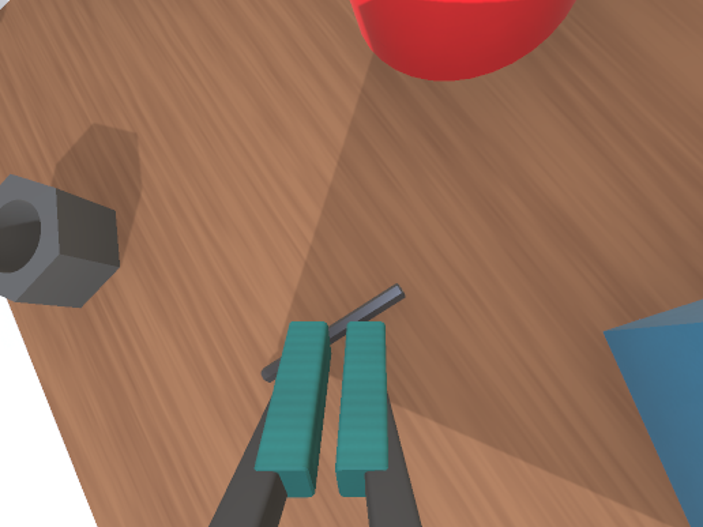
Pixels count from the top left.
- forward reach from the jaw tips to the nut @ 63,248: 29 mm.
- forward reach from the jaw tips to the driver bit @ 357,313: 7 mm.
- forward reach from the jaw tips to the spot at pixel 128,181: 64 mm.
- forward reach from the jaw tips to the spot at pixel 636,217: 16 mm.
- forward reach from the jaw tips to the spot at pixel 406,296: 12 mm.
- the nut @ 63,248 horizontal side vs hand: Left.
